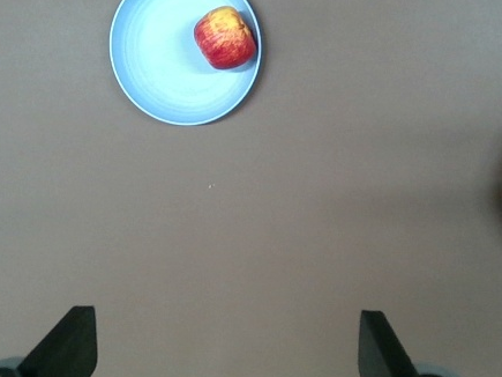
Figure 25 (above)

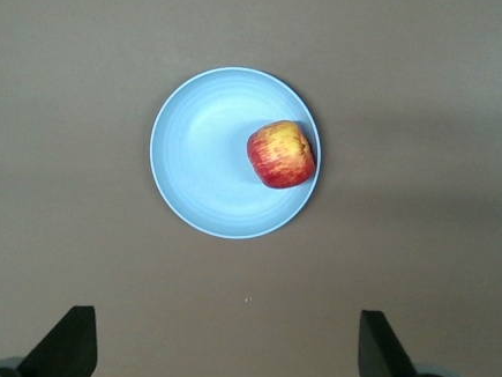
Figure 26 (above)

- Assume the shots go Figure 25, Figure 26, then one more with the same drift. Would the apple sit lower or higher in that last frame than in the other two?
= lower
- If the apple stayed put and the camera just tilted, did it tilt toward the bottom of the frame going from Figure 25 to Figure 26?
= no
